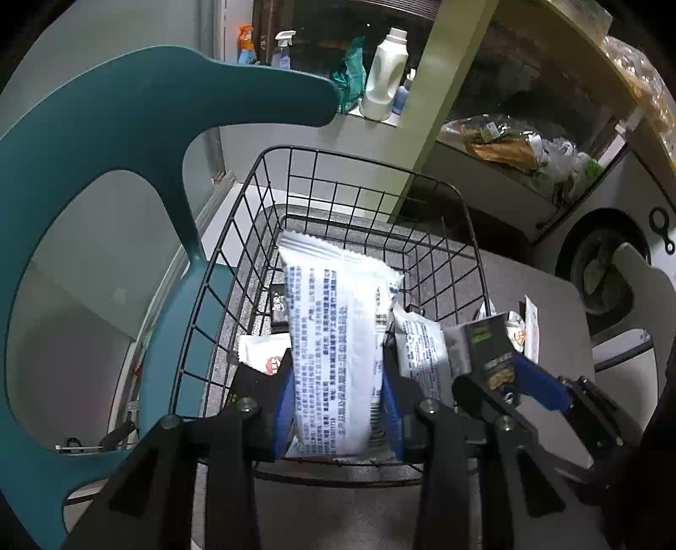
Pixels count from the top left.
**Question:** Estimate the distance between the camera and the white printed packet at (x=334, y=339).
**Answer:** Roughly 9.8 cm

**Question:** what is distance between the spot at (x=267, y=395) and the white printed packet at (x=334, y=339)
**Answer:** Roughly 3.3 cm

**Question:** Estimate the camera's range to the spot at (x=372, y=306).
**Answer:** Roughly 9.9 cm

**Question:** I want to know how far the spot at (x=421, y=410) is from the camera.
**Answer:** Roughly 7.4 cm

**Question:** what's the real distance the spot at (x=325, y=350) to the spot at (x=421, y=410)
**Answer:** Roughly 4.3 cm

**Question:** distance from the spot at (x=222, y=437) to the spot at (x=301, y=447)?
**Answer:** Roughly 5.6 cm

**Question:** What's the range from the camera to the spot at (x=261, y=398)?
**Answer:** Roughly 8.3 cm

